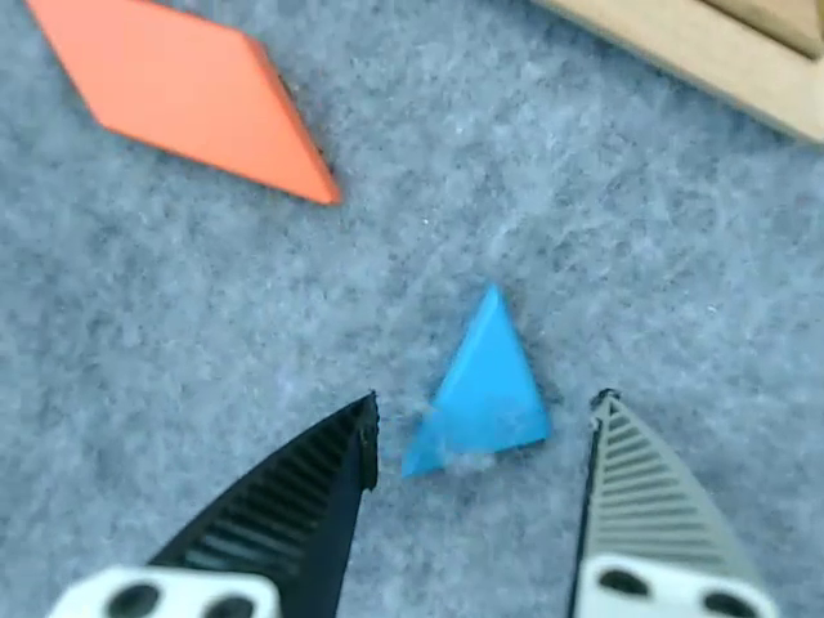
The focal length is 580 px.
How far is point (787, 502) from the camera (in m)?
0.12
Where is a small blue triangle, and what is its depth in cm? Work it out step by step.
Position in the image: (487, 406)
Endpoints: (444, 378), (549, 430)
Apparent span = sqrt((549 - 444)^2 + (430 - 378)^2) = 117 px
Actual span ≈ 2.5 cm
Depth = focal length * actual span / apparent span = 580 * 2.5 / 117 = 12.4 cm
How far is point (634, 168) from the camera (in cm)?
10.9
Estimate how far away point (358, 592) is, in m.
0.15
